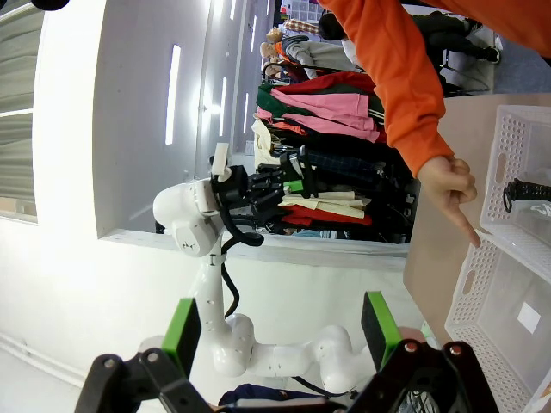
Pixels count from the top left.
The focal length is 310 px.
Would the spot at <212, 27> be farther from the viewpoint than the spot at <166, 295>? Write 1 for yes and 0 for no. 1
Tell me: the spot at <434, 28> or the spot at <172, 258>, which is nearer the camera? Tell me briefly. The spot at <434, 28>, by the look of it.
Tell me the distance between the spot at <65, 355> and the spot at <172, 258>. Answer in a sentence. I get 1.66 m.
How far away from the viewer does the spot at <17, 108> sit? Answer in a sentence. It's about 1.97 m away.
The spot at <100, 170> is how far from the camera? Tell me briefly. 1.94 m, roughly.
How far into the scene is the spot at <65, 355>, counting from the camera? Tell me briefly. 2.16 m.
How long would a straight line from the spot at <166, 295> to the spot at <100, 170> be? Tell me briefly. Straight line: 0.98 m.
